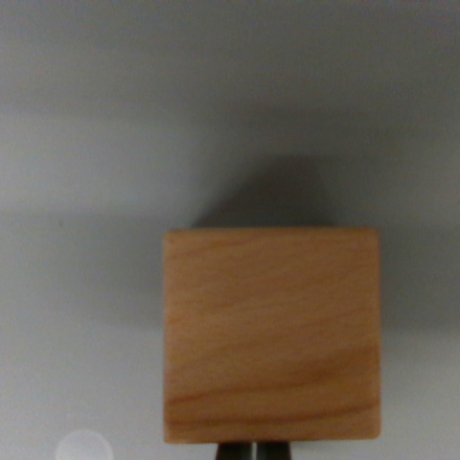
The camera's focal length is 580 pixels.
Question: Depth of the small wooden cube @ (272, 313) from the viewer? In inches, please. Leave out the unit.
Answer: 4.6

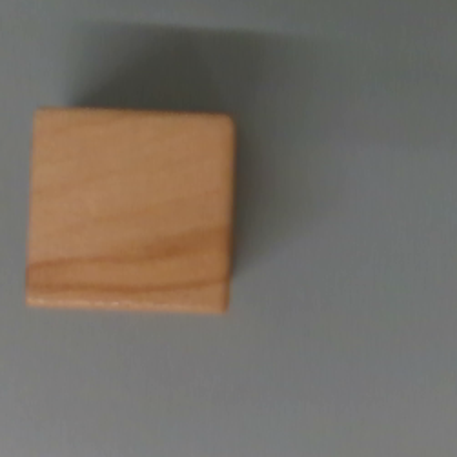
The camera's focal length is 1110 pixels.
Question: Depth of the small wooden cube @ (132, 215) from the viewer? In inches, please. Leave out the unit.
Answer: 9.5

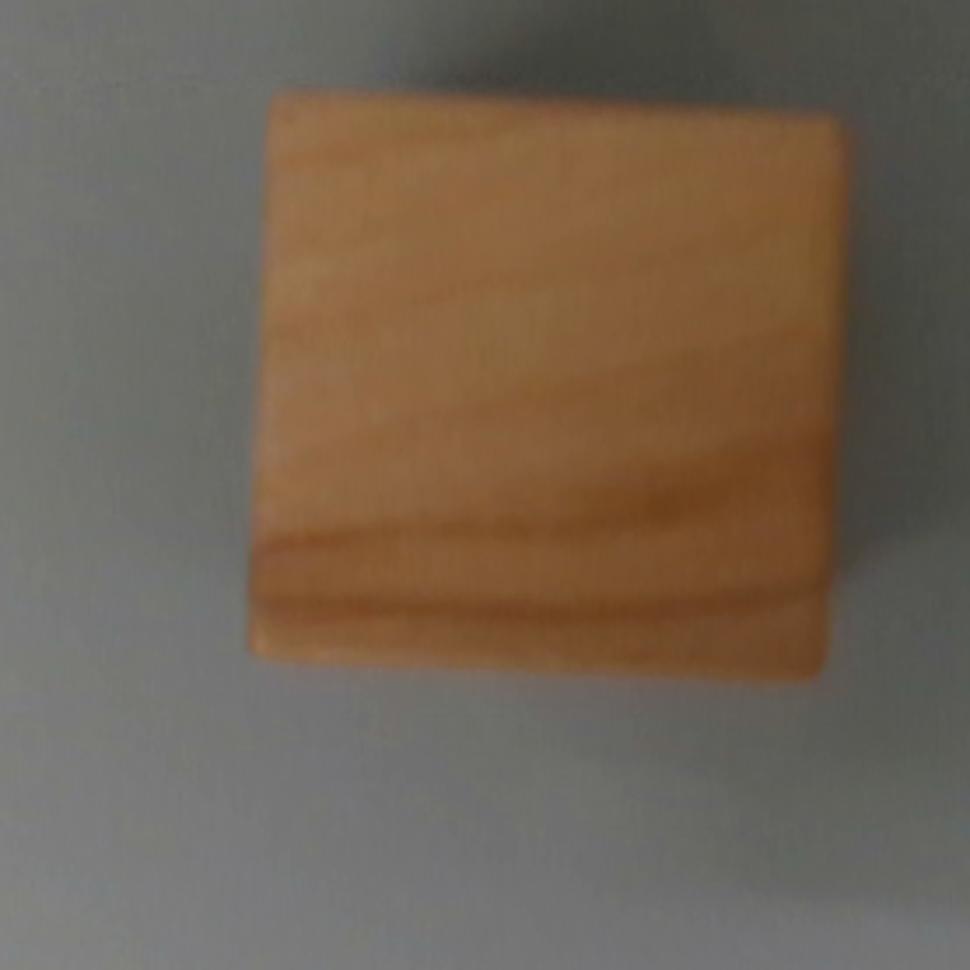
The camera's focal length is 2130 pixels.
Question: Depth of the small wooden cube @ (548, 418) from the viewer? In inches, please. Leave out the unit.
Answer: 6.3

